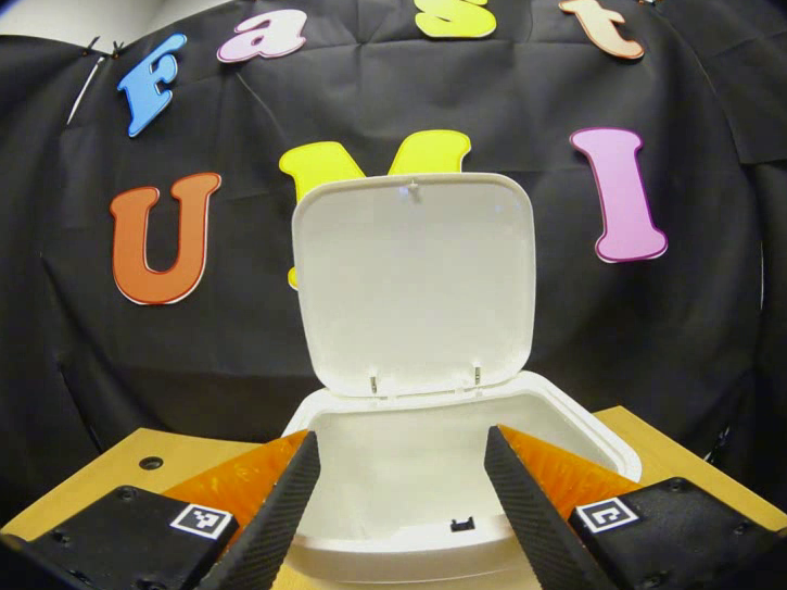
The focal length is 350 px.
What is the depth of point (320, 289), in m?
0.24
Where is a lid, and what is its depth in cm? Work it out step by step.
Pixel: (410, 241)
Edges: (298, 292), (534, 275)
Span in the image = √((534 − 298)² + (292 − 275)²) = 237 px
Actual span ≈ 17.5 cm
Distance = focal length × actual span / span in the image = 350 × 17.5 / 237 = 25.8 cm
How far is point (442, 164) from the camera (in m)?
0.55
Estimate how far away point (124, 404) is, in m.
0.56
